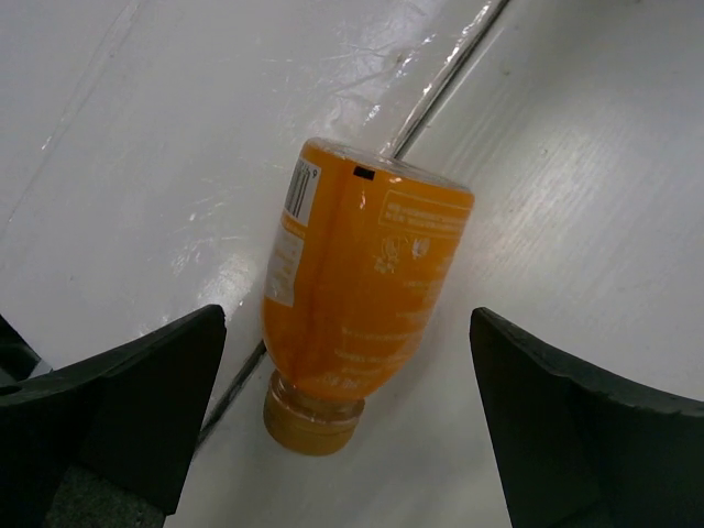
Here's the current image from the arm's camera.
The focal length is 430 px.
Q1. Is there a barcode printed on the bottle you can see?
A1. Yes, there is a barcode on the bottle.

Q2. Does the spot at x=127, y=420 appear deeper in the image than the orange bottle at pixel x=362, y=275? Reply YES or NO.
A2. NO

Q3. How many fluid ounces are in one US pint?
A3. 16 fluid ounces

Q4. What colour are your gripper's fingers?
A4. Black

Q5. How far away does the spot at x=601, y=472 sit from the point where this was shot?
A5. roughly 6.6 cm

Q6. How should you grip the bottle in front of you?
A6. Gently around its body, without squeezing hard

